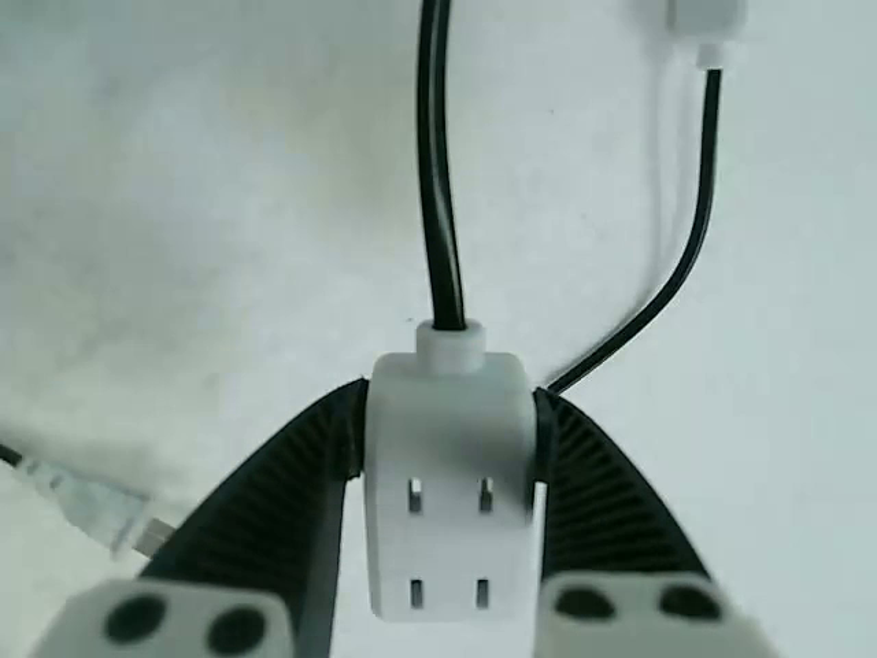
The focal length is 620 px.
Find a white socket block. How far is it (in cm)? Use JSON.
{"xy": [450, 480], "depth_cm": 11.7}
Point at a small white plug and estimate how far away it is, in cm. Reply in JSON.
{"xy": [706, 21], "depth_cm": 18.7}
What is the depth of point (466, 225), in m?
0.20
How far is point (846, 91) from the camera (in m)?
0.24
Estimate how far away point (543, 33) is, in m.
0.19
